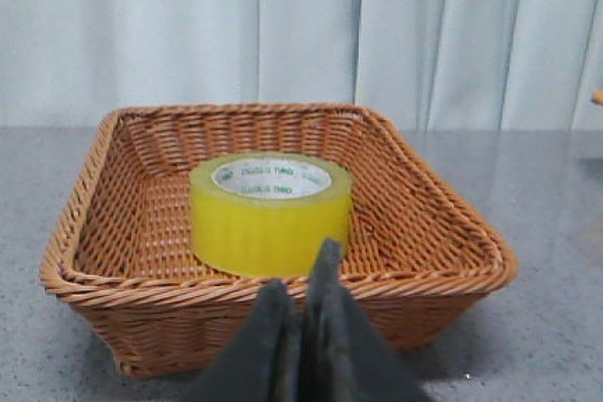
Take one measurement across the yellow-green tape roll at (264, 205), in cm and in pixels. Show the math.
True span ≈ 10.2 cm
Edges: (191, 214), (348, 214)
Span in pixels = 348 - 191 = 157 px
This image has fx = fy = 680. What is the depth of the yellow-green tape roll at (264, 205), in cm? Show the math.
Distance = focal length * true span / span in pixels = 680 * 10.2 / 157 = 44.2 cm
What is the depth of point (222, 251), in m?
0.433
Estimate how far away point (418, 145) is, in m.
0.783
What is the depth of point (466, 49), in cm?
82.1
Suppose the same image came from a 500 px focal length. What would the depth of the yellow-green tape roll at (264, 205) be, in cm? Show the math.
Distance = focal length * true span / span in pixels = 500 * 10.2 / 157 = 32.5 cm
